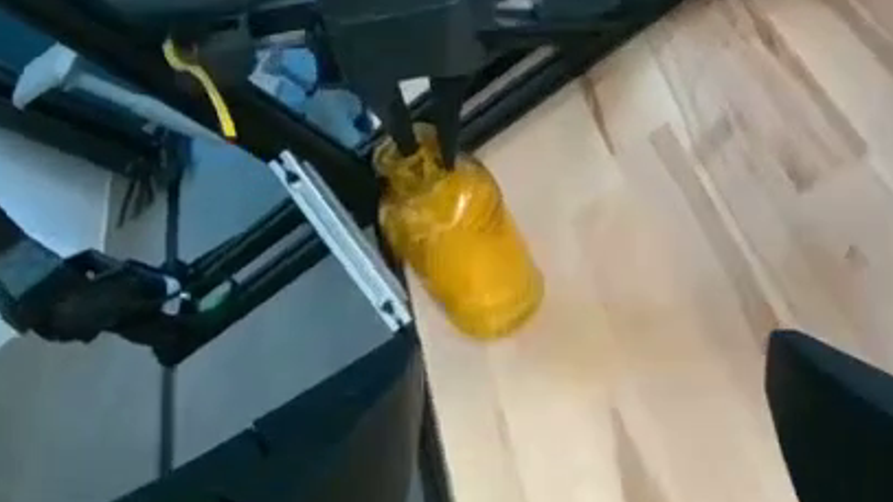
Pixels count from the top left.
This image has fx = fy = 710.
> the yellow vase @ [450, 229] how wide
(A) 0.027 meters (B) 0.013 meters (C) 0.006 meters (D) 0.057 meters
(D) 0.057 meters
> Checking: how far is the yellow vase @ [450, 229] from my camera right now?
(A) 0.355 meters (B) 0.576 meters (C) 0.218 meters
(A) 0.355 meters
